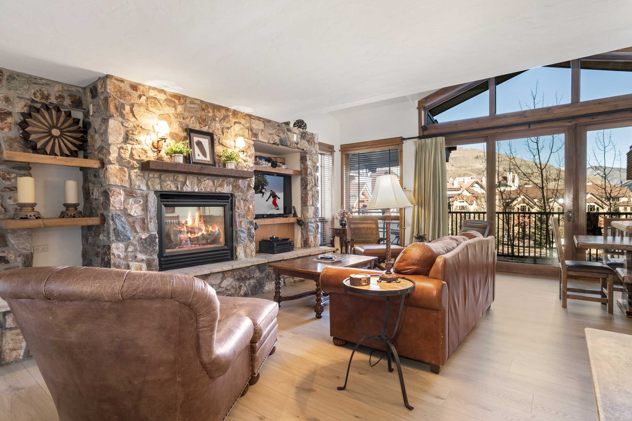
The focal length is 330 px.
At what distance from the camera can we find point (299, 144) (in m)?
5.11

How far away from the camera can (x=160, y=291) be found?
121cm

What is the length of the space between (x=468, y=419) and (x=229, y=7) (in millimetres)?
2772

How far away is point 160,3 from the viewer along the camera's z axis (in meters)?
2.05

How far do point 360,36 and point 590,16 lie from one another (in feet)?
5.05

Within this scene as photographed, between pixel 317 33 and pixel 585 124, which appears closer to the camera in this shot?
pixel 317 33

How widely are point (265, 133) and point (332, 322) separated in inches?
114

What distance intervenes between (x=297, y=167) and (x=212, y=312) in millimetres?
4078

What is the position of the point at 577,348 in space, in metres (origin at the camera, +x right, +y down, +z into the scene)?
(2.07, 1.09, 2.58)

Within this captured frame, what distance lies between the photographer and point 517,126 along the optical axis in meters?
5.35

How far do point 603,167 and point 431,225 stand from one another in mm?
2599

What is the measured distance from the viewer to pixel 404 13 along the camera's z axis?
7.18ft

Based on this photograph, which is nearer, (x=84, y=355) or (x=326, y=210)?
(x=84, y=355)

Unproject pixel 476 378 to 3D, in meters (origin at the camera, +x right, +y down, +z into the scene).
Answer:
(1.07, 1.11, 2.17)

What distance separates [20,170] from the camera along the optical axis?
2.99m

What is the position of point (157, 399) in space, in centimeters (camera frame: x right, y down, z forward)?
(-65, 78, 137)

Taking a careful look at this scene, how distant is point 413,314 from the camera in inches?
90.1

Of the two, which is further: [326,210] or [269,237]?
[326,210]

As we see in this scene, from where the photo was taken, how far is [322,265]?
370 cm

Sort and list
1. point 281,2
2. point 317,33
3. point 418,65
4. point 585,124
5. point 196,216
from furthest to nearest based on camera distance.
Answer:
point 585,124
point 196,216
point 418,65
point 317,33
point 281,2

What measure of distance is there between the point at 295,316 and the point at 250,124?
2549 millimetres

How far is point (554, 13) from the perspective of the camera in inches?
86.2

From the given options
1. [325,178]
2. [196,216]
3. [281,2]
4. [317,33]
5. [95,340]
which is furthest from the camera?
[325,178]
